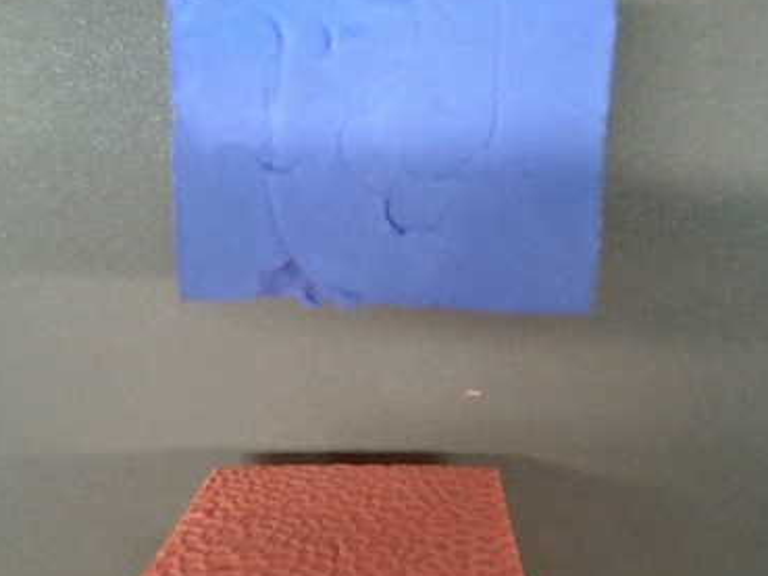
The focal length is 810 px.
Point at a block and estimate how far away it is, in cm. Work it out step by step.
Location: (396, 36)
Edge pixels: (171, 92), (608, 92)
Span in the image = 608 - 171 = 437 px
Actual span: about 6.0 cm
Distance = focal length * actual span / span in the image = 810 * 6.0 / 437 = 11.1 cm
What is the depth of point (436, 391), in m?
0.182
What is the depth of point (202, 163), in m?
0.113
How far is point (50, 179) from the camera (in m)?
0.172
